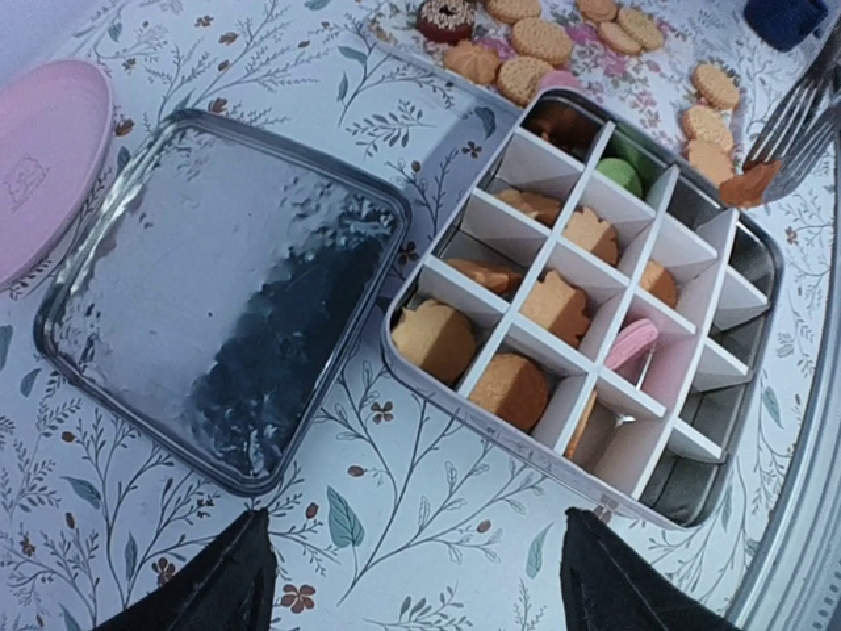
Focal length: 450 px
Counting only the direction the gripper points, the pink plate seen at <57, 108> is ahead of the jaw tips by 0.232 m.
The planar move that aligns the end effector with the pink plate seen at <57, 108> is 0.286 m left and 0.123 m up.
Lining my fingers up with the lid seen at <212, 301> takes a sideways move of 0.112 m left.
Ignoring sideways offset, the lid seen at <212, 301> is ahead of the fingertips along the gripper's pointing direction by 0.144 m.
